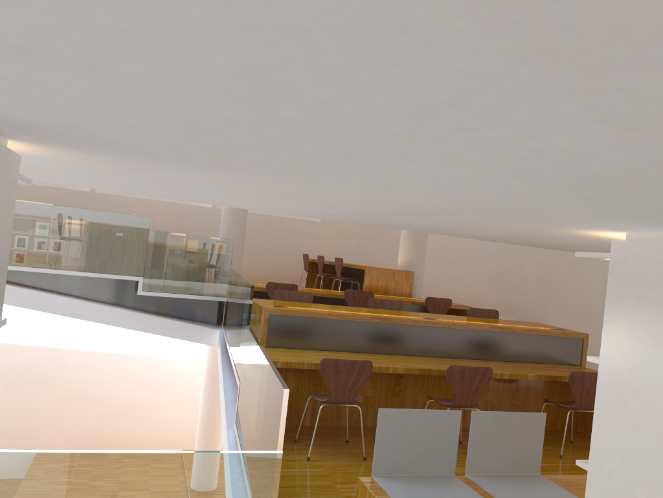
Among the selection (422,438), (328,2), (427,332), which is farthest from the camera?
(427,332)

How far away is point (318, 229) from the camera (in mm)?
11780

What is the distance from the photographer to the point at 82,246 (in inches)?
273

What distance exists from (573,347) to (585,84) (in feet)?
18.1

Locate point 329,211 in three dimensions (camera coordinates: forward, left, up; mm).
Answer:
(2206, 6, 146)

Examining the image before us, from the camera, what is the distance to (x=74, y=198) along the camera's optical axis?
34.0 feet

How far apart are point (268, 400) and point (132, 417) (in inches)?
347

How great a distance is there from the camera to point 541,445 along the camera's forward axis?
10.1ft

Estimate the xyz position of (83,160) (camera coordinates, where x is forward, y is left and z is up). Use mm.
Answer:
(1468, 633, 226)

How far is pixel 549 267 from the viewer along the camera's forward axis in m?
8.29

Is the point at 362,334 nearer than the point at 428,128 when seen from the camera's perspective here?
No

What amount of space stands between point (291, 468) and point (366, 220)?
6.45ft

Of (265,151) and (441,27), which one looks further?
(265,151)

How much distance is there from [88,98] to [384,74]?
446 millimetres

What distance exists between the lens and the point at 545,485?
2.93 meters

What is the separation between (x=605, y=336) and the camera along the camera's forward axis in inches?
69.2

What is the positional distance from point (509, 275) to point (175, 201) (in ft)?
20.7

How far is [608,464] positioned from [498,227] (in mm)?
851

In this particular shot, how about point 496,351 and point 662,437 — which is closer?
point 662,437

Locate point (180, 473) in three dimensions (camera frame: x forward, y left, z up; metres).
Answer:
(2.41, 0.64, -0.94)

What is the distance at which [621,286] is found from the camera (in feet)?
5.64

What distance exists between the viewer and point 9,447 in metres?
10.1

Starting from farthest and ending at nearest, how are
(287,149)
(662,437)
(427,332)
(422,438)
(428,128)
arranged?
(427,332), (422,438), (662,437), (287,149), (428,128)
